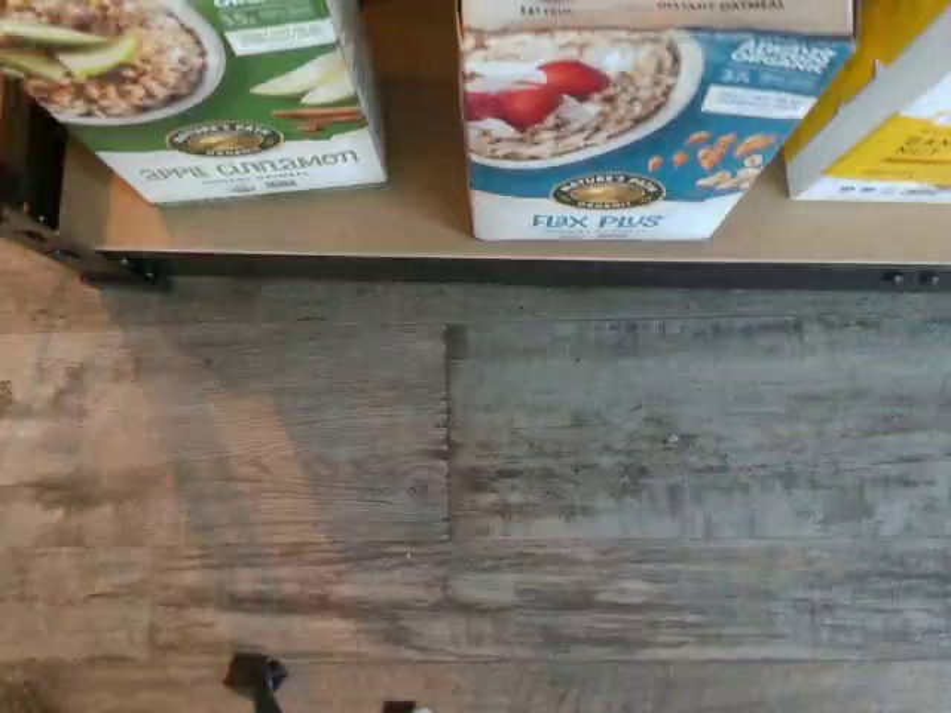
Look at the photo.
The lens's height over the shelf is 46.9 cm.
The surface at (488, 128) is 14.3 cm above the shelf.
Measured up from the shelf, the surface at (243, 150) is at 7.3 cm.
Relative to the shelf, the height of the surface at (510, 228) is 3.3 cm.
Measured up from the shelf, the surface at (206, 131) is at 9.5 cm.
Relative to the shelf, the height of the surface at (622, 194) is 8.1 cm.
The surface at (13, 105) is 5.0 cm above the shelf.
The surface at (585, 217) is 5.8 cm above the shelf.
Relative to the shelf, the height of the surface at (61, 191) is 0.0 cm.
